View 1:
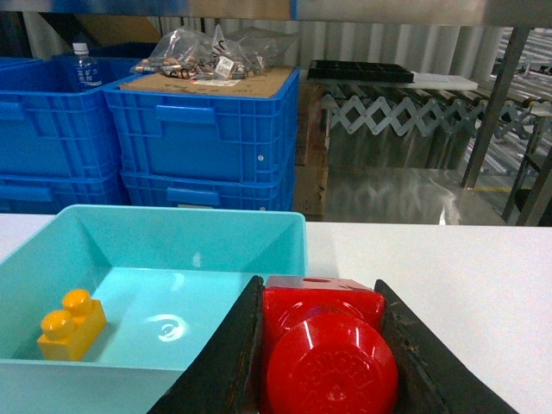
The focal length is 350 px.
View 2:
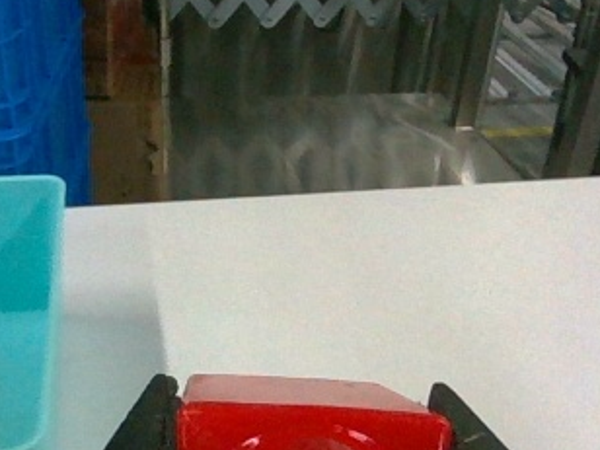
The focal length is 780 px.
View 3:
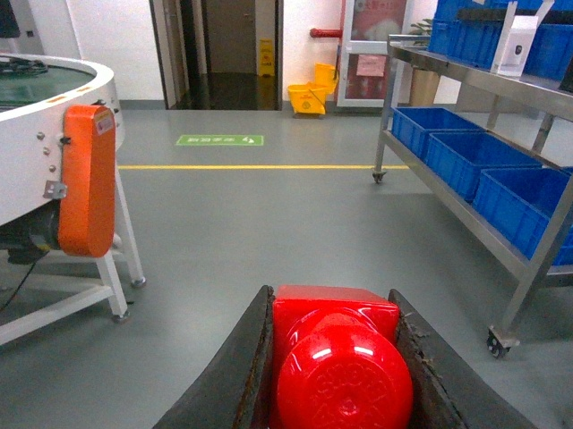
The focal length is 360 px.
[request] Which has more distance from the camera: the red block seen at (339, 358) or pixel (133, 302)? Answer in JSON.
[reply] {"value": "pixel (133, 302)"}
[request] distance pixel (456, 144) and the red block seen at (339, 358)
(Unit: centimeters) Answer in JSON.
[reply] {"value_cm": 206.9}
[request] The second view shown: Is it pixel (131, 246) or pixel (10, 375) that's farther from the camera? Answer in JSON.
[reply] {"value": "pixel (131, 246)"}
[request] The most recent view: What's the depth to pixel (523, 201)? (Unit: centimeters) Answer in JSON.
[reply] {"value_cm": 120.6}
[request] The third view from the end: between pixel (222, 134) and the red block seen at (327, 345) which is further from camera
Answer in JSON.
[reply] {"value": "pixel (222, 134)"}
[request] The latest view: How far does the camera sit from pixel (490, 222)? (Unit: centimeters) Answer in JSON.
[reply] {"value_cm": 138.2}
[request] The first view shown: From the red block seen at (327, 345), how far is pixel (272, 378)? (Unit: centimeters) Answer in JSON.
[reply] {"value_cm": 1.3}
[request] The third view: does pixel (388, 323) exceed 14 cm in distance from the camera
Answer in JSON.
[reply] {"value": false}
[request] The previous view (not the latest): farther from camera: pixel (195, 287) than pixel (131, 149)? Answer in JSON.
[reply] {"value": false}
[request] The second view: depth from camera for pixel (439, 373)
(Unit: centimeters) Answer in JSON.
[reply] {"value_cm": 52.2}
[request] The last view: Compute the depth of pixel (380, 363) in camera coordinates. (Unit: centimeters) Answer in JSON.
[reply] {"value_cm": 7.0}
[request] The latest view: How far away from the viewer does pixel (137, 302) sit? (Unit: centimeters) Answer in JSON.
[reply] {"value_cm": 151.9}
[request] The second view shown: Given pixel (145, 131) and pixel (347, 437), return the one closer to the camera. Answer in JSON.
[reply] {"value": "pixel (347, 437)"}
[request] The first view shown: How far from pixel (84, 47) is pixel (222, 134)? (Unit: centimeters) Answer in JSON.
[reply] {"value_cm": 52.5}
